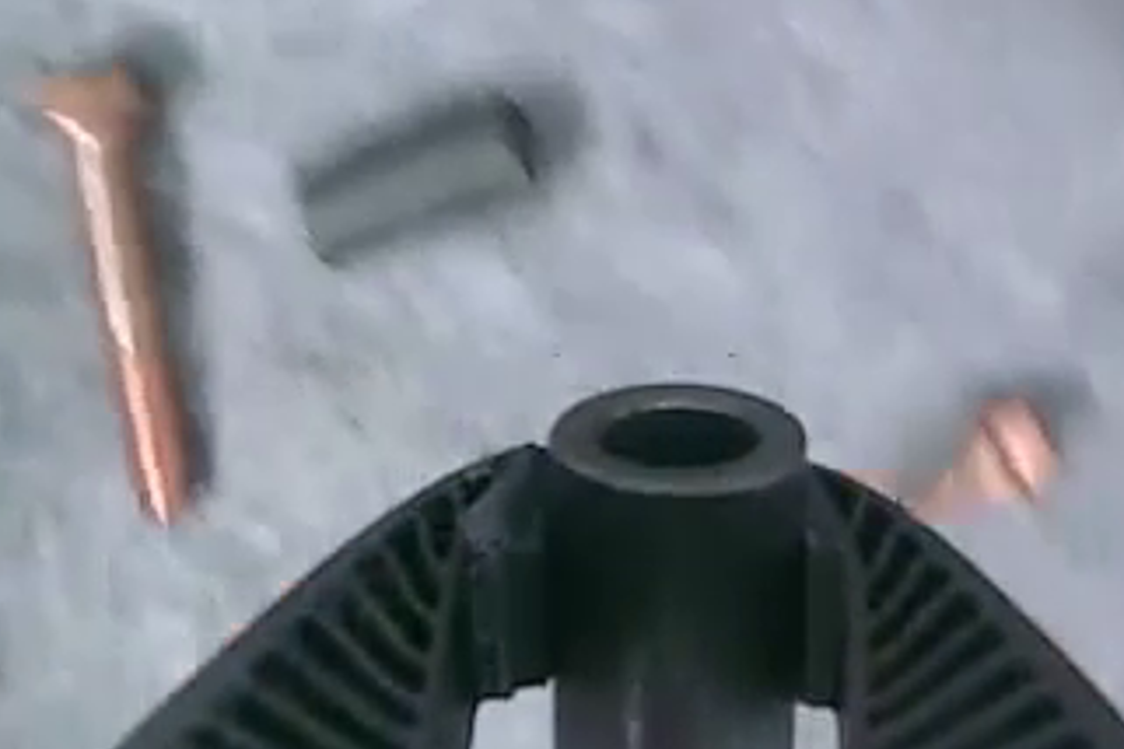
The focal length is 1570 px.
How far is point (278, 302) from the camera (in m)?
0.255
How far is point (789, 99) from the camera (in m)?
0.250
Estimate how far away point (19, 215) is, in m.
0.254
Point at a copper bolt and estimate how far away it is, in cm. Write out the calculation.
Position in the image: (92, 106)
Opposite edges: (85, 76), (189, 483)
Size in pixels = √((189 - 85)² + (483 - 76)²) = 420 px
Physical size ≈ 6.8 cm
Distance from the camera = focal length · physical size / size in pixels = 1570 · 6.8 / 420 = 25.4 cm
